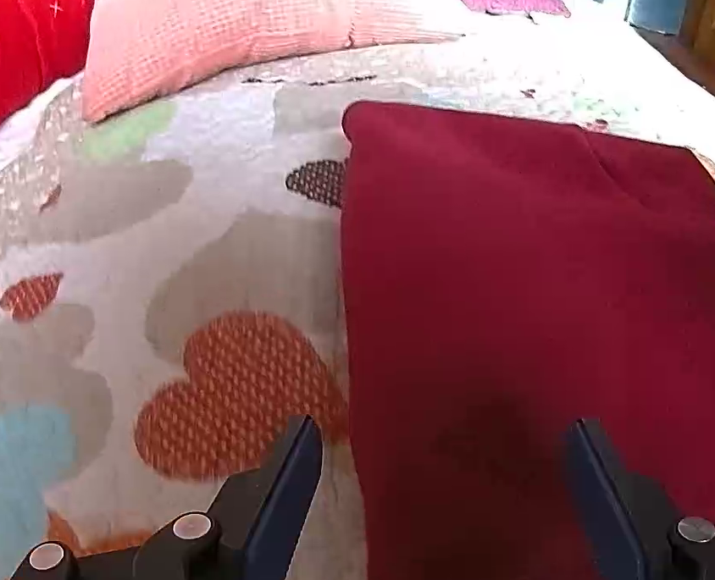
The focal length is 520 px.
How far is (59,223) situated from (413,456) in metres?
0.30

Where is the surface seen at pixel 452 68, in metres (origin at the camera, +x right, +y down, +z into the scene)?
(0.086, -0.214, 0.463)

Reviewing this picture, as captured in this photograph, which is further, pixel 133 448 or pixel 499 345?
pixel 133 448

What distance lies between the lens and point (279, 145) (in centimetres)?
36.6

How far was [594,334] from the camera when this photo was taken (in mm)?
163

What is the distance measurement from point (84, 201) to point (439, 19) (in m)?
0.39

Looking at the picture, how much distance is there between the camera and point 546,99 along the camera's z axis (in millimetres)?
411

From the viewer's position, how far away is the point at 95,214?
325 millimetres

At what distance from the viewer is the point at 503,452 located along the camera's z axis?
6.01 inches

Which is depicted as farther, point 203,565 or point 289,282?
point 289,282

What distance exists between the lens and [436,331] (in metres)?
0.18

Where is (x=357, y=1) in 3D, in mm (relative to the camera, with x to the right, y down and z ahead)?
(-10, -287, 463)

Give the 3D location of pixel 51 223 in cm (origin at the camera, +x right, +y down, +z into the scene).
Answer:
(-22.1, -4.8, 32.4)

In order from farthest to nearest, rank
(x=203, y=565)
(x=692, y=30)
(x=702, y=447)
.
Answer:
(x=692, y=30)
(x=702, y=447)
(x=203, y=565)

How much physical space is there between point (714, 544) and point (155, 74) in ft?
1.60

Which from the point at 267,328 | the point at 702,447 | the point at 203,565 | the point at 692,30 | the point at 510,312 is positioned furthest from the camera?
the point at 692,30

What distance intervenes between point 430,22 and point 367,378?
1.481 ft

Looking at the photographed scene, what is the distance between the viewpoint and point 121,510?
17.6 centimetres

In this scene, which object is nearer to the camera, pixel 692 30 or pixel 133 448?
pixel 133 448

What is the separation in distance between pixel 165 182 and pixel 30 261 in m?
0.11

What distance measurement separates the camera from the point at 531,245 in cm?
19.0

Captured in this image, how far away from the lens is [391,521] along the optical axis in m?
0.15

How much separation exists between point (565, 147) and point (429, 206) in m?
0.09
